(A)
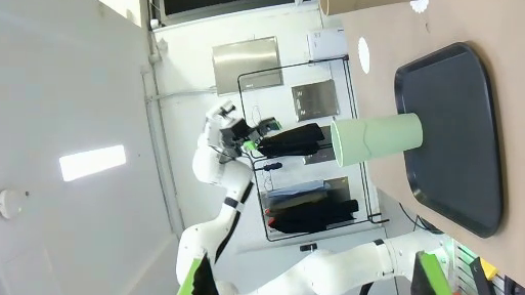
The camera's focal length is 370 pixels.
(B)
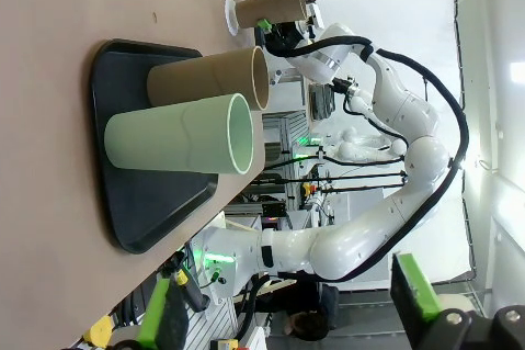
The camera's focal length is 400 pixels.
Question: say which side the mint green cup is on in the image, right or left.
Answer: Left

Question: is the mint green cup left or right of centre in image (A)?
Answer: Right

